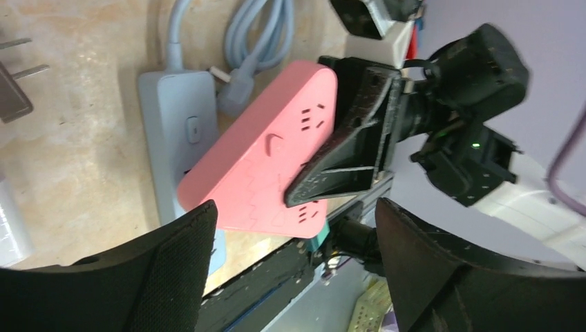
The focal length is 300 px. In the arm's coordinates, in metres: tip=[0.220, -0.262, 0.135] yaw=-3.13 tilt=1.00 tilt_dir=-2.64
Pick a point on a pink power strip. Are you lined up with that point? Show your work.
Pink power strip: at (242, 174)
Where the gripper would land if it went straight down: (215, 170)
Offset right in the image ~ 0.013 m
Offset up in the image ~ -0.005 m
Image right, in the arm's axes = (cos(yaw), sin(yaw)) = (cos(-3.13), sin(-3.13)) = (-1.000, -0.012)
Image up, in the arm's axes = (-sin(yaw), cos(yaw)) = (0.012, -1.000)
Move = offset right * image right + offset up * image up = 0.013 * (-1.000, -0.012) + (-0.005) * (0.012, -1.000) = (-0.013, 0.005) m
New position = tip + move = (0.220, -0.262) + (-0.013, 0.005) = (0.207, -0.257) m
Distance to move = sqrt((-0.013)**2 + 0.005**2) = 0.014 m
Lined up (within 0.02 m)? 0.014 < 0.02, so yes
